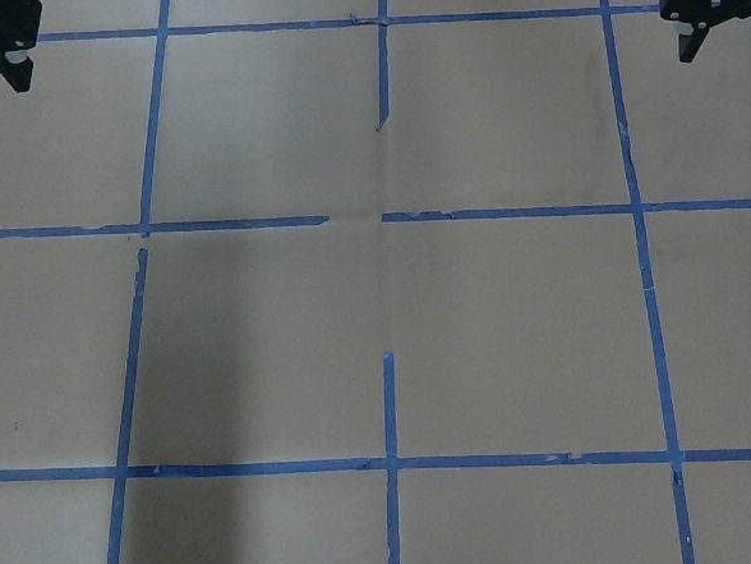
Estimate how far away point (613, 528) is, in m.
0.752
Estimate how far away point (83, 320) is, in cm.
86.1
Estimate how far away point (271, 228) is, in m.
0.885
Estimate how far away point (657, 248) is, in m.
0.857
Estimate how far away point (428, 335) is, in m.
0.834
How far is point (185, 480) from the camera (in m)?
0.791
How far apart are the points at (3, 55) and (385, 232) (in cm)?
45.0
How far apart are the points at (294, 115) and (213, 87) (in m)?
0.094
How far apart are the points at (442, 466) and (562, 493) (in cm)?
10.5
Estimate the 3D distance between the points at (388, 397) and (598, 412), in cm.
18.7
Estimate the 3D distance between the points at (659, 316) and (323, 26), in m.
0.468
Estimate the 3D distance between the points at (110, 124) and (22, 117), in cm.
9.8
